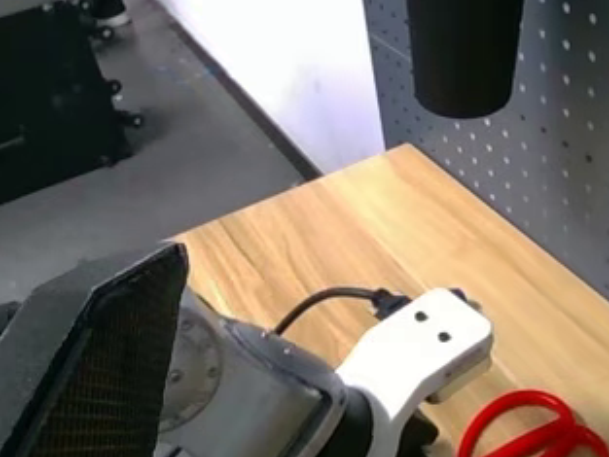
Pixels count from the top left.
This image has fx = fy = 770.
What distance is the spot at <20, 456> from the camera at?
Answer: 65 millimeters
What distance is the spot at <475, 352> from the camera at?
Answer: 389 millimeters
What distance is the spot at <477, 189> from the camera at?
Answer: 716 millimeters
